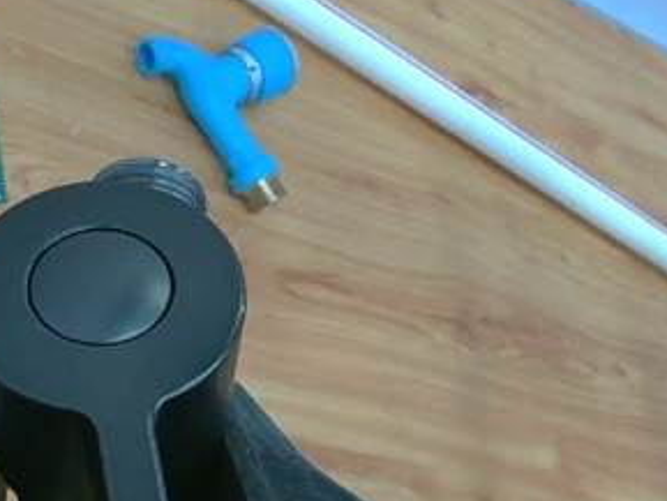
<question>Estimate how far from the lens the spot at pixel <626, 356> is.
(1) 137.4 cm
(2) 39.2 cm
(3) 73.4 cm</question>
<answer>(3) 73.4 cm</answer>
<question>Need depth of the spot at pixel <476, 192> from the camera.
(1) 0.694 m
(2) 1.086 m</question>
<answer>(1) 0.694 m</answer>
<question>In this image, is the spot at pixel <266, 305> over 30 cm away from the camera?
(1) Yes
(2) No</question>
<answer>(1) Yes</answer>
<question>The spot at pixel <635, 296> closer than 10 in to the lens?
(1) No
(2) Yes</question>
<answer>(1) No</answer>
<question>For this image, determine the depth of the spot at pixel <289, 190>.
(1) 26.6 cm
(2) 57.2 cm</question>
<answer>(2) 57.2 cm</answer>
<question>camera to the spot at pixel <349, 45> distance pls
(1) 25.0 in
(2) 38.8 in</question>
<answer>(1) 25.0 in</answer>
